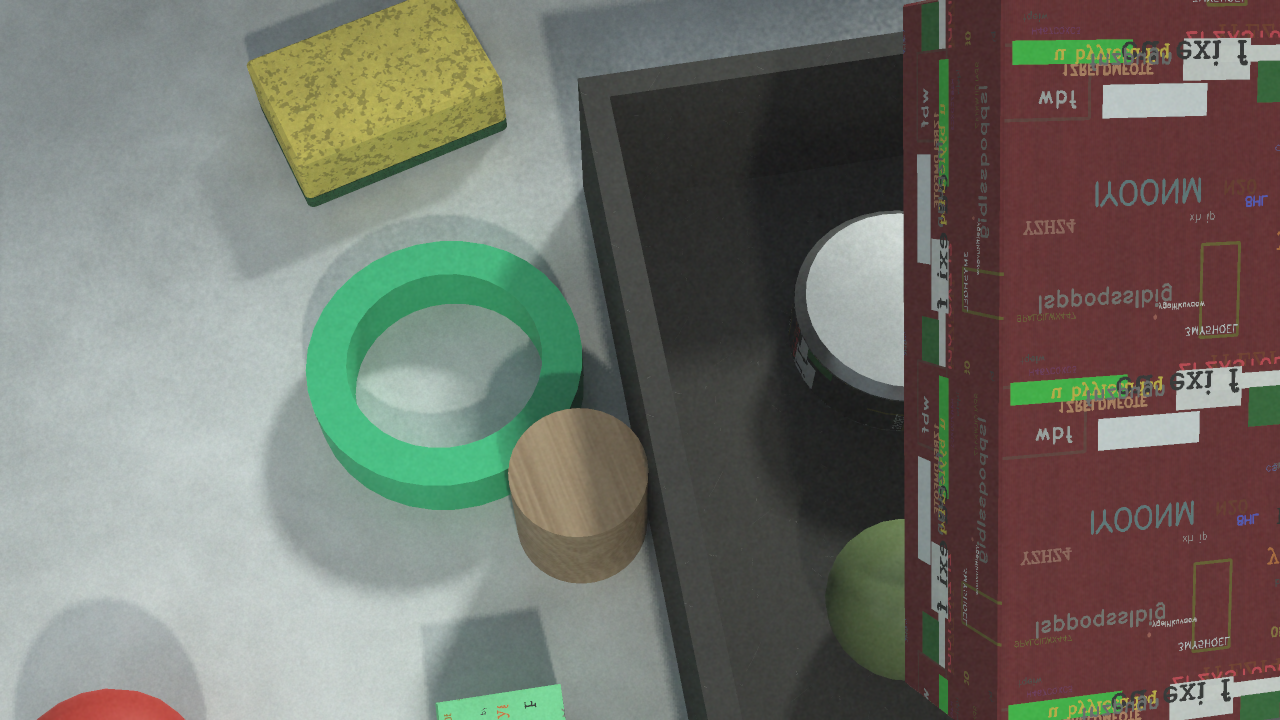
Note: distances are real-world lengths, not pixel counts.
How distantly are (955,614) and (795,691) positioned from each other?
149 millimetres

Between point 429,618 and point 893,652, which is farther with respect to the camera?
point 429,618

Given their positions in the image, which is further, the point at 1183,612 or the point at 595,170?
the point at 595,170

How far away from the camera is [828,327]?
23.95 inches

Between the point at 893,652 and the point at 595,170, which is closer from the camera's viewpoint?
the point at 893,652

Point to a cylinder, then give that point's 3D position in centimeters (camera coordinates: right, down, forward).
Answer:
(580, 494), at (-2.1, 4.8, 56.5)

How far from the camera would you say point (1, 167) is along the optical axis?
0.687 meters

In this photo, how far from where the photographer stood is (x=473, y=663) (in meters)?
0.586

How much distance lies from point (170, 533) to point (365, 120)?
18.5 cm

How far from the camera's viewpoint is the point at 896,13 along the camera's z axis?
2.385ft

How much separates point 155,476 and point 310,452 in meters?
0.060

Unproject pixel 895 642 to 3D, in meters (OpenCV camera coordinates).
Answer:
(0.087, 0.096, 0.541)

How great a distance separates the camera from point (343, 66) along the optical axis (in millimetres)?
671

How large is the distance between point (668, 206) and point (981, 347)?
277 mm

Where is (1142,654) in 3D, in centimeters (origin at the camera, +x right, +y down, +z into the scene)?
(13.5, 7.9, 42.9)

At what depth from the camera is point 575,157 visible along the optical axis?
2.264ft

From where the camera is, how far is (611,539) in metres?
0.568

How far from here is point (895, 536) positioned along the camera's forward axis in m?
0.552
